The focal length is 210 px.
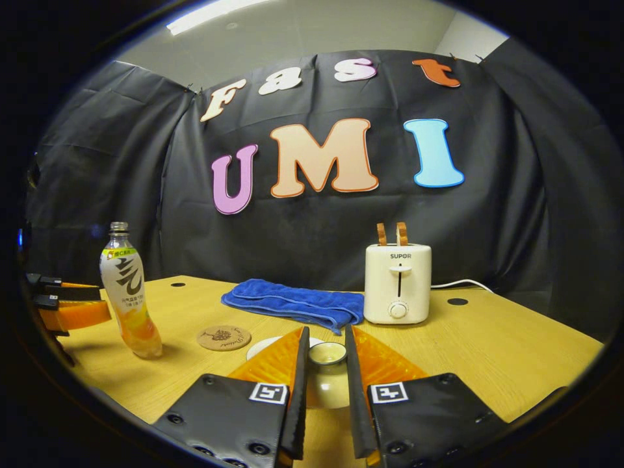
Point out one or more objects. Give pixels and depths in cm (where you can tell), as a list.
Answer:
- bottle [127, 292]
- cream lid [327, 373]: 9.7 cm
- wooden table [498, 338]
- white toaster [397, 283]: 35.7 cm
- folded blue towel [293, 303]: 45.4 cm
- round cork coaster [223, 337]: 31.1 cm

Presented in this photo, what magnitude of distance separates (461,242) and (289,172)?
0.73m

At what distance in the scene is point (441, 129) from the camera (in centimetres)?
63.5

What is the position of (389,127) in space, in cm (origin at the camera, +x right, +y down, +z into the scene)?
(30.4, -49.7, 71.0)

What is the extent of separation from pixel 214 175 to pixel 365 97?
2.775ft

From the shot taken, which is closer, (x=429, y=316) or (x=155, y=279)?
(x=429, y=316)

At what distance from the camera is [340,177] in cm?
76.6

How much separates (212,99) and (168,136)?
0.43 metres

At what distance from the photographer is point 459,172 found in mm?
611

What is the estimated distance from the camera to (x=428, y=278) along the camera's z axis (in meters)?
0.34

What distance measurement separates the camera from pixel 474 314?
33.3 centimetres

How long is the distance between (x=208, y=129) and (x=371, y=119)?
0.95 meters

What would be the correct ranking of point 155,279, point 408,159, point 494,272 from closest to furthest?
point 494,272
point 408,159
point 155,279

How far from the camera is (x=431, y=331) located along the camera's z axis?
31.0 cm

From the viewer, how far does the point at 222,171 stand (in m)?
0.94

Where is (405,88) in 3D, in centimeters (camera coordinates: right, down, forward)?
(41.7, -79.2, 68.2)

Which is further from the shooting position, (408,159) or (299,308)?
(408,159)

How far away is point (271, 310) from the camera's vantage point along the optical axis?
444 mm
